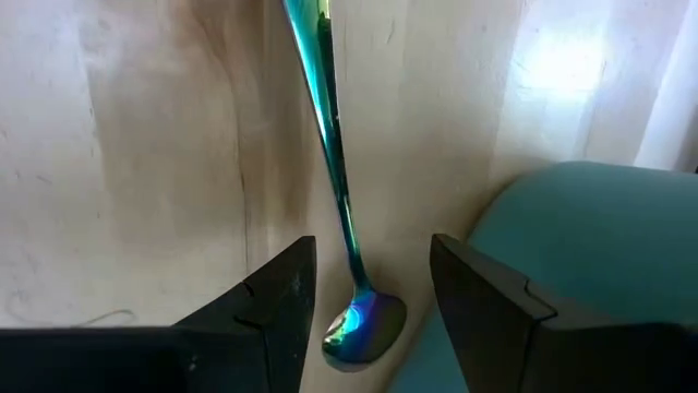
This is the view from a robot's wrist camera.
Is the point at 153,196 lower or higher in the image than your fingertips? The point at 153,196 is higher in the image.
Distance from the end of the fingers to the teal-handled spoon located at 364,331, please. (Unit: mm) About 42 millimetres from the teal-handled spoon located at 364,331.
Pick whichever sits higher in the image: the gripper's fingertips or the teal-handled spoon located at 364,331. The gripper's fingertips are higher in the image.
